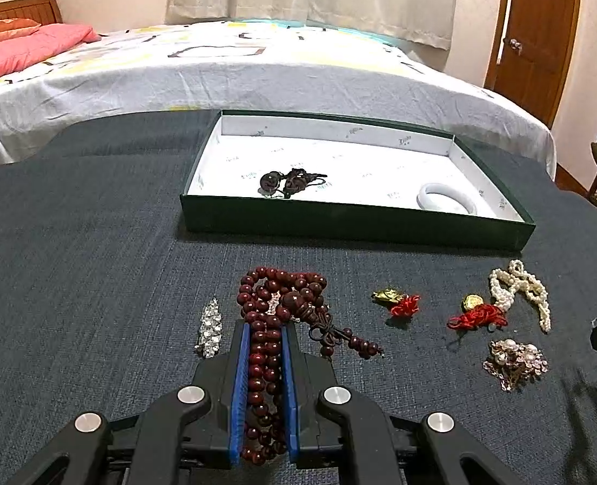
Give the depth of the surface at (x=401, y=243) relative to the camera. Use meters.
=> 0.274 meters
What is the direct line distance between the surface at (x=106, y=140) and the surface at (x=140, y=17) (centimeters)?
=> 176.2 centimeters
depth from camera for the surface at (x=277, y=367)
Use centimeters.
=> 10.3 centimeters
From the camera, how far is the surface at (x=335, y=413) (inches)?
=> 2.7 inches
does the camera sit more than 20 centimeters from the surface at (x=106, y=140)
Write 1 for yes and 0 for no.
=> 1
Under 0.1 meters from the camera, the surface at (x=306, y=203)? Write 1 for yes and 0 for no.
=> 0
